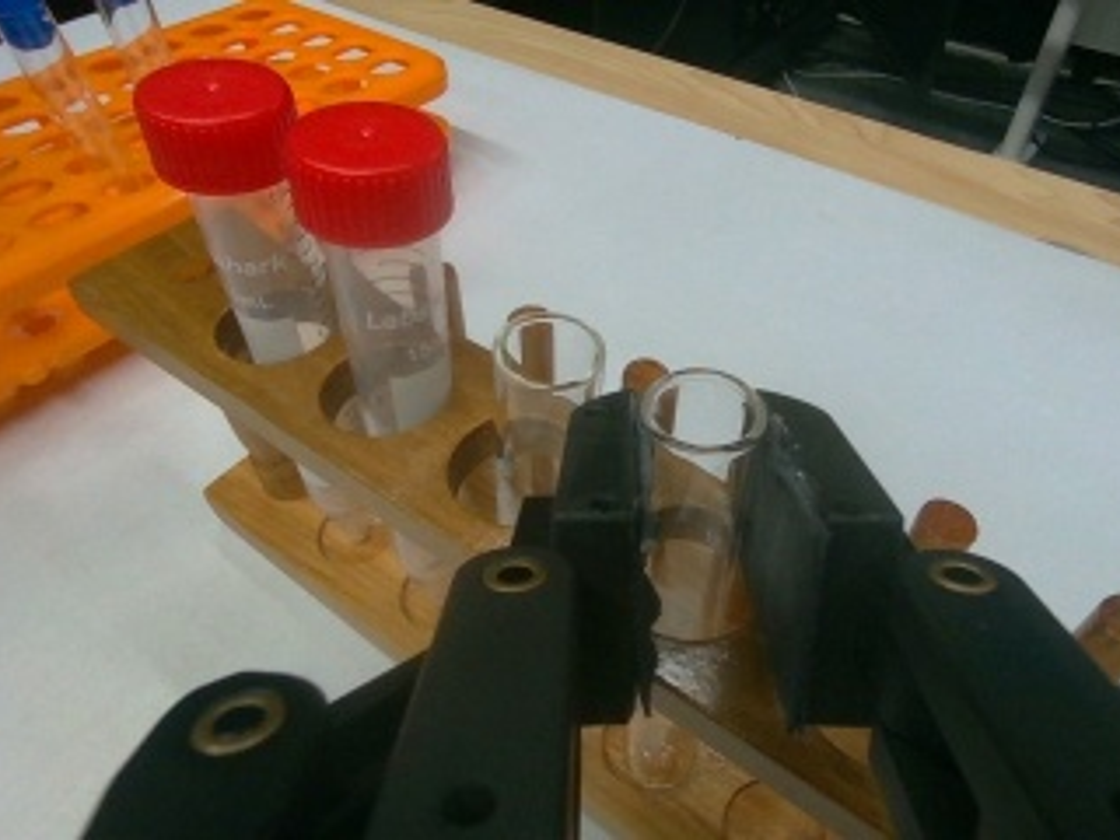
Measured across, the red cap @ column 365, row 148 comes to 1.9 cm.
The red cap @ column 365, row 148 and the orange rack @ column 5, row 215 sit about 21.0 cm from each other.
